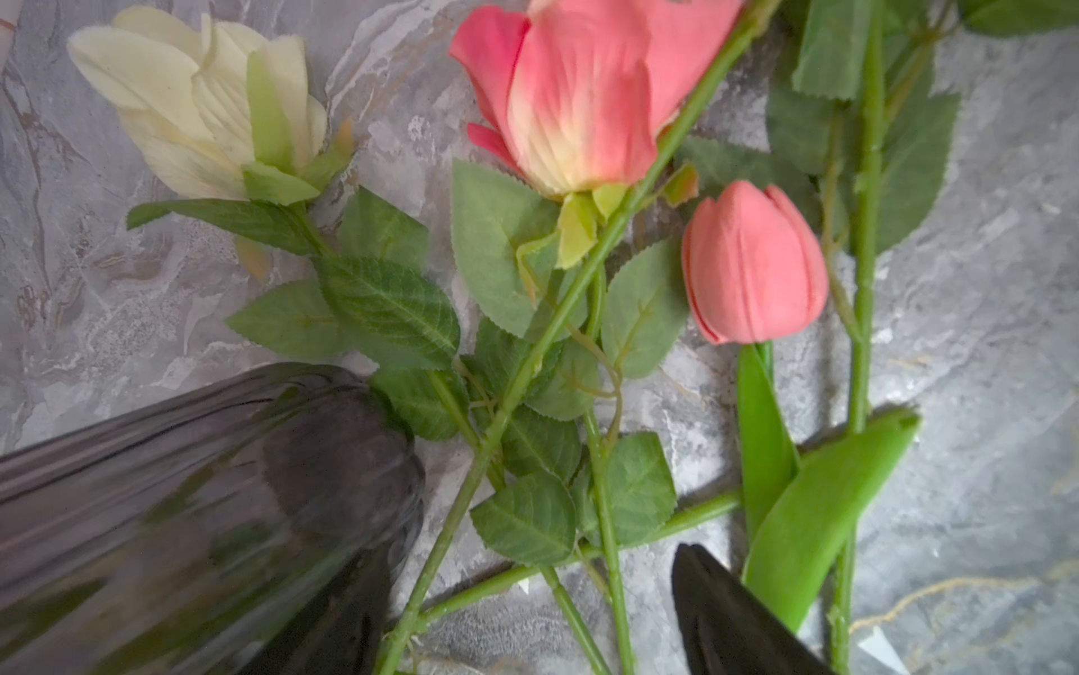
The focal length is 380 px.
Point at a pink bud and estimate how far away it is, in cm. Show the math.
Pixel: (754, 262)
Opposite edges: (736, 181), (769, 339)
Size in pixels = sqrt((769 - 736)^2 + (339 - 181)^2) = 161 px
Physical size ≈ 4.1 cm
Depth = focal length * physical size / size in pixels = 380 * 4.1 / 161 = 9.7 cm
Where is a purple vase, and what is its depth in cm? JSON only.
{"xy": [203, 496], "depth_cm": 8.9}
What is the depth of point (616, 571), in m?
0.140
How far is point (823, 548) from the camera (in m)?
0.107
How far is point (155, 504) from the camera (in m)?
0.083
